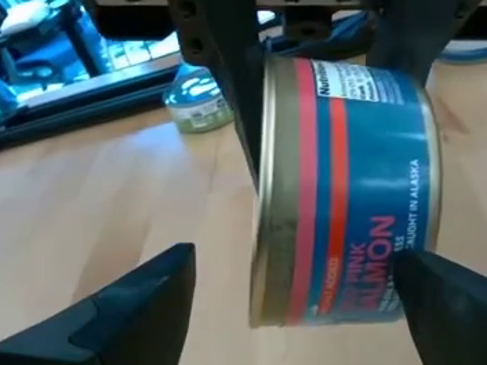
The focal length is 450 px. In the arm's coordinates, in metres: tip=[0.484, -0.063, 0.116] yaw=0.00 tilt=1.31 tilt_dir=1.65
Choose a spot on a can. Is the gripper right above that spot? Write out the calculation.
Can: pixel (348, 175)
Going straight down, the gripper lands at: (300, 263)
Offset right in the image ~ 0.016 m
Offset up in the image ~ 0.012 m
Image right, in the arm's axes = (cos(yaw), sin(yaw)) = (cos(0.00), sin(0.00)) = (1.000, 0.000)
Image up, in the arm's axes = (-sin(yaw), cos(yaw)) = (0.000, 1.000)
Move = offset right * image right + offset up * image up = 0.016 * (1.000, 0.000) + 0.012 * (0.000, 1.000) = (0.016, 0.012) m
Goal = tip + move = (0.484, -0.063) + (0.016, 0.012) = (0.500, -0.051) m
Distance to move = sqrt(0.016**2 + 0.012**2) = 0.02000 m
Lined up (within 0.02 m)? 0.02000 >= 0.02, so no
